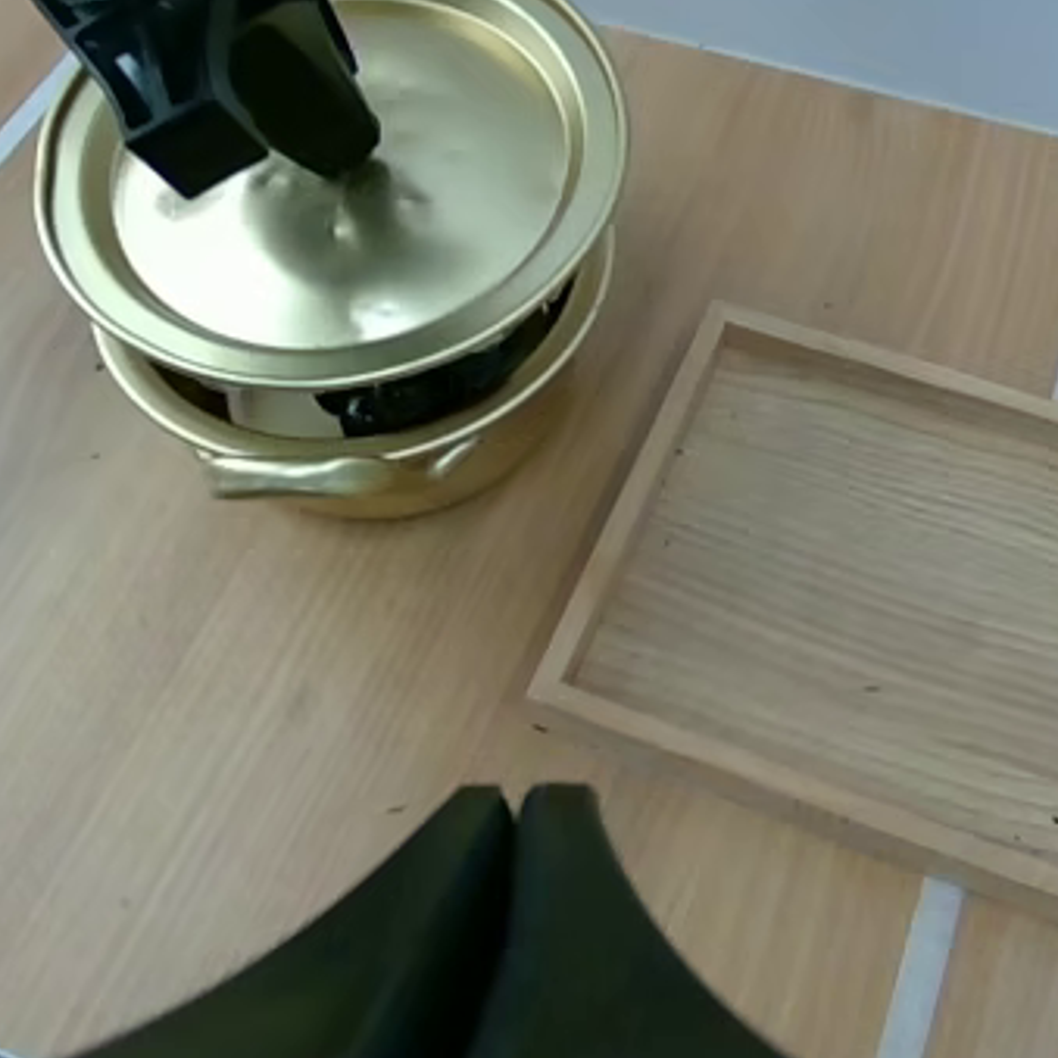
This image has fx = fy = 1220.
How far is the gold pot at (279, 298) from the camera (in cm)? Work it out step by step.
True size ≈ 17.2 cm
Edges: (116, 376), (616, 86)
Size in pixels = √((616 - 116)² + (376 - 86)²) = 578 px
Distance = focal length · true size / size in pixels = 1220 · 17.2 / 578 = 36.3 cm
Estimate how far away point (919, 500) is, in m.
0.406
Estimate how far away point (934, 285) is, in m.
0.461
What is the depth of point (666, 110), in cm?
50.9
